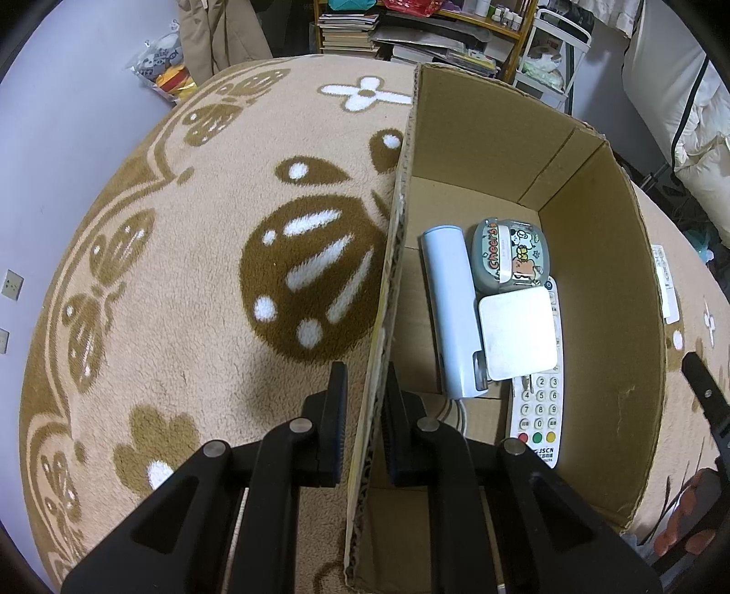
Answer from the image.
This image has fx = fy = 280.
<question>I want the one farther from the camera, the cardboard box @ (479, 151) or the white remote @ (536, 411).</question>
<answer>cardboard box</answer>
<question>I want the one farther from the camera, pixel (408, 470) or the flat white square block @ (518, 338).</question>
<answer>flat white square block @ (518, 338)</answer>
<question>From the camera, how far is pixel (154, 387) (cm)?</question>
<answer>16.3</answer>
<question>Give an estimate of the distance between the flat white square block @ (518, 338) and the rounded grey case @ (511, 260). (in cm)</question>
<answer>5.3</answer>
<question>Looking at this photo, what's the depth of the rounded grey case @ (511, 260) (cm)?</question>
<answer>16.5</answer>
